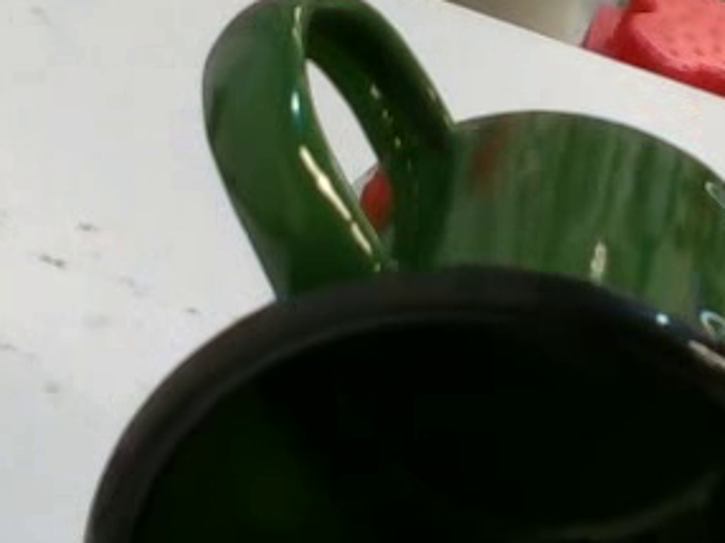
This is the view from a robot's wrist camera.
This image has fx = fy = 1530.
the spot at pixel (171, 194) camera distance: 0.647 metres
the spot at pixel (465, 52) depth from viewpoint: 0.790 metres
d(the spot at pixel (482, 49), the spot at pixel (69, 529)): 0.380 metres
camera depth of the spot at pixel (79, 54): 0.705 metres
